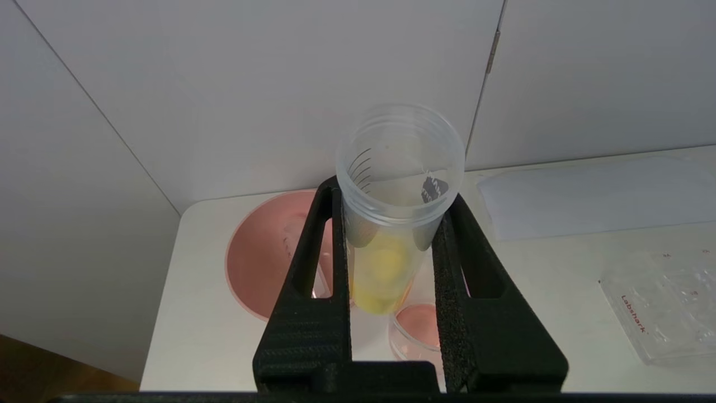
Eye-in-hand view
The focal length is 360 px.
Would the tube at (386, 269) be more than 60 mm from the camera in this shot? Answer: yes
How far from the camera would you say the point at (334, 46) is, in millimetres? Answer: 337
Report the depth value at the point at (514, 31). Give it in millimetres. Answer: 344
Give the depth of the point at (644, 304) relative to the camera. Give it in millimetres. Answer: 339
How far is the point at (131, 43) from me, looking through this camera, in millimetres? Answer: 309
